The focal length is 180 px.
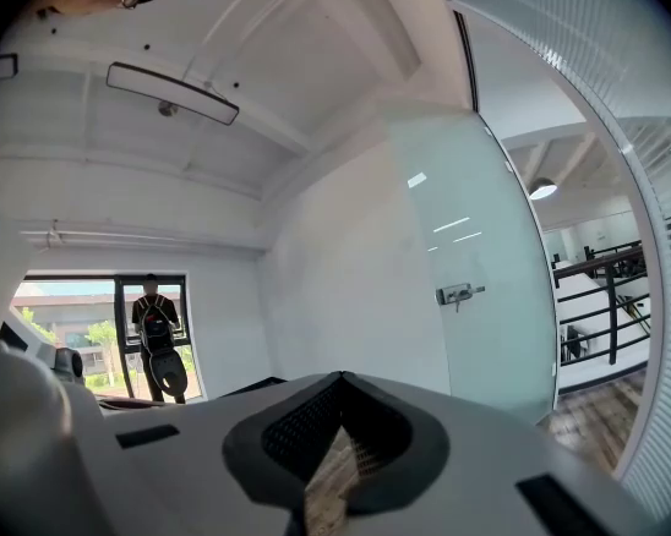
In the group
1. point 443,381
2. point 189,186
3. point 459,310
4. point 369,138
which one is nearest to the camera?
point 459,310

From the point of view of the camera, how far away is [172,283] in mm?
2041

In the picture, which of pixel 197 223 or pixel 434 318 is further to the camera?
pixel 197 223

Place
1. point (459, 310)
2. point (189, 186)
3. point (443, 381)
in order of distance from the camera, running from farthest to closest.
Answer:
point (189, 186) > point (443, 381) > point (459, 310)

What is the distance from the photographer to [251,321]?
8.396 ft

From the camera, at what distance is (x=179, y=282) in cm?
212.3

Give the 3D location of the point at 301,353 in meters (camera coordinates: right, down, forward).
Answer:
(-0.429, 1.059, 2.156)

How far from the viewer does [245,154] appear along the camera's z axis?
2.315 meters

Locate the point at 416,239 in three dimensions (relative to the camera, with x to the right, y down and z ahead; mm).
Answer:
(650, -237, 1399)

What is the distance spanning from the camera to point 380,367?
1529 mm

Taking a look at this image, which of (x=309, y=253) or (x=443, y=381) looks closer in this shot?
(x=443, y=381)

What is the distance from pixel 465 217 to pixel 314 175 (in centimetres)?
196.9

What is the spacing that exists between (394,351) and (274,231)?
2.145m

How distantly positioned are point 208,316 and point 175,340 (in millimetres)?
588

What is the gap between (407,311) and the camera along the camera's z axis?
1.420 m

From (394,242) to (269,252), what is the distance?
5.945 feet

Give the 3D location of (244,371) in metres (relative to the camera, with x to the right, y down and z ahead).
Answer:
(-1.307, 1.442, 2.252)

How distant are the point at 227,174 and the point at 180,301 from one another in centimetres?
199.2

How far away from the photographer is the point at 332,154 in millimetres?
2109

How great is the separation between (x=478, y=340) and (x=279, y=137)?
2.737 meters

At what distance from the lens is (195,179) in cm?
220.7

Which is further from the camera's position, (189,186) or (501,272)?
(189,186)

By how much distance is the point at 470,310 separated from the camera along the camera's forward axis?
0.716 meters
